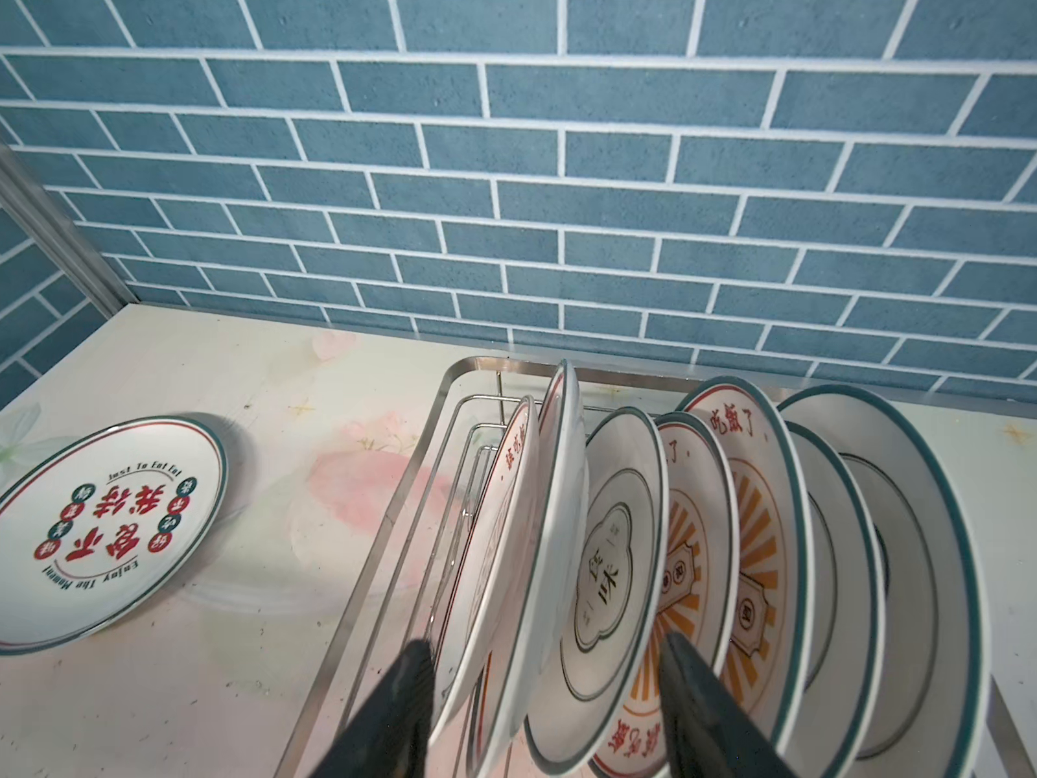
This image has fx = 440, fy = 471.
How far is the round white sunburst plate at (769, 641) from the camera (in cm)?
17.2
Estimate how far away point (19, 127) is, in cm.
46.0
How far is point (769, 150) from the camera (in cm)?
34.1
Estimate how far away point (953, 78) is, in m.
0.29
